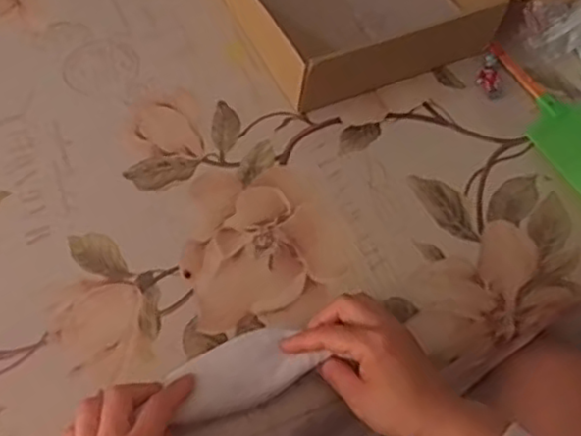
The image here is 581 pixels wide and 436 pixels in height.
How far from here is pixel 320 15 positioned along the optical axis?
81.5 centimetres

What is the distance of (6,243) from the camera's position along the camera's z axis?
0.614 meters

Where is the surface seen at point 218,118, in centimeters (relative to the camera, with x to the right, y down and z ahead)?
(-7.9, -10.8, 71.8)

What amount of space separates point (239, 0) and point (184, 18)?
0.073 m

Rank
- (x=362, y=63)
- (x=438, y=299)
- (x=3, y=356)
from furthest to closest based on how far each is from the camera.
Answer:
(x=362, y=63) > (x=438, y=299) > (x=3, y=356)

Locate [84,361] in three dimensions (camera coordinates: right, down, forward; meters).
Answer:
(-0.171, 0.116, 0.572)

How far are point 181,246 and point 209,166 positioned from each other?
3.70 inches

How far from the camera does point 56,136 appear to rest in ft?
2.234

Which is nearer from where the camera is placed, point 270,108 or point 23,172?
point 23,172

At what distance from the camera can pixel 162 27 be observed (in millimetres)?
781

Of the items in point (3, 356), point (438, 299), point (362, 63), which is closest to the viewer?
point (3, 356)

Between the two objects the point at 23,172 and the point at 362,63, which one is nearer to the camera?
the point at 23,172

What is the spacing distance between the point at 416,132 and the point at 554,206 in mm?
153

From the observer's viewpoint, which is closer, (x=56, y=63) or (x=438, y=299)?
(x=438, y=299)

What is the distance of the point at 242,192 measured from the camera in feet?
2.211

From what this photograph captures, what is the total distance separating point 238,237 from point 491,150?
0.951 feet

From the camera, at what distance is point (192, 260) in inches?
24.83

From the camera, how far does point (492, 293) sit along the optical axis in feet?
2.117

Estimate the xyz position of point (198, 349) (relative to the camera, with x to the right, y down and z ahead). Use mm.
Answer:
(-79, 107, 592)

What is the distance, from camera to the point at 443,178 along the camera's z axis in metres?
0.709

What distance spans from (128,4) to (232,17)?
13.3cm

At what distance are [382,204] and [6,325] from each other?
14.38 inches

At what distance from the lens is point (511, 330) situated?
2.104ft
